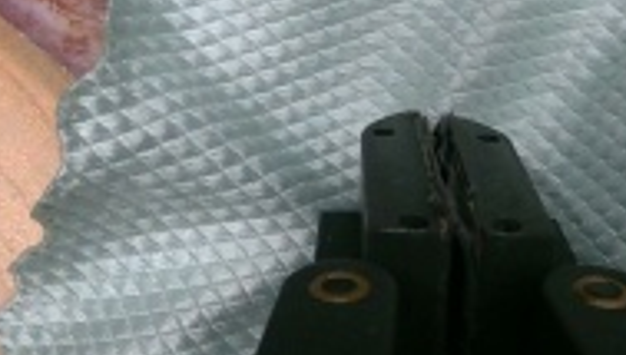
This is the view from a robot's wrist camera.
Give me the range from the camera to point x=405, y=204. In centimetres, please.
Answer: around 8 cm
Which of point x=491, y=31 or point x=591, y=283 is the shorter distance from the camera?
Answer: point x=591, y=283
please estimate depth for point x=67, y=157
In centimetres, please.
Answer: around 10 cm
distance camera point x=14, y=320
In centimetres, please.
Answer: around 10 cm
